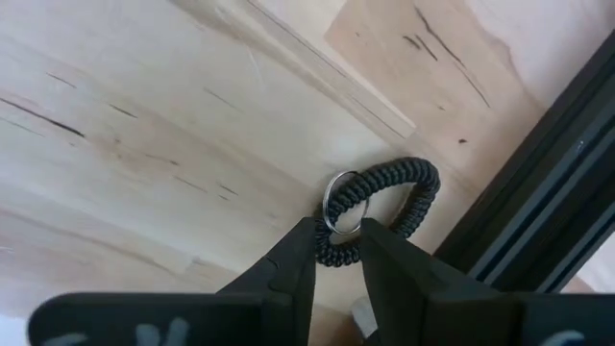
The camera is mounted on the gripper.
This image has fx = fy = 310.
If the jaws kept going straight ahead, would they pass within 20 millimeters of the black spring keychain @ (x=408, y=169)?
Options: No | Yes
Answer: No
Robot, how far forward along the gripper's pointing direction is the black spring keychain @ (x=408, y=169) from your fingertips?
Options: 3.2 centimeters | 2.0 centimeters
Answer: 2.0 centimeters
